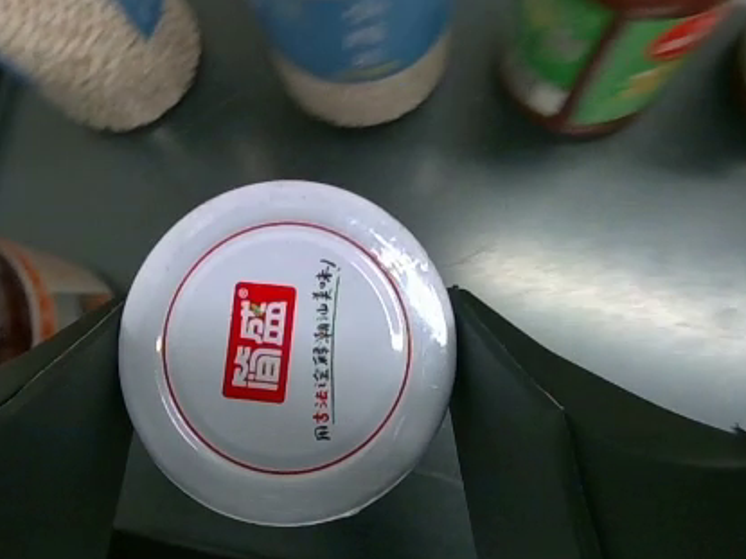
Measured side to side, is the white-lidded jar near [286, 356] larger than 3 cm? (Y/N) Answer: Y.
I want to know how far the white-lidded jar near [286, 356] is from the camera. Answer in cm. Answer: 12.1 cm.
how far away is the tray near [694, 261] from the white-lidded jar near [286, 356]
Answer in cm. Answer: 15.9 cm.
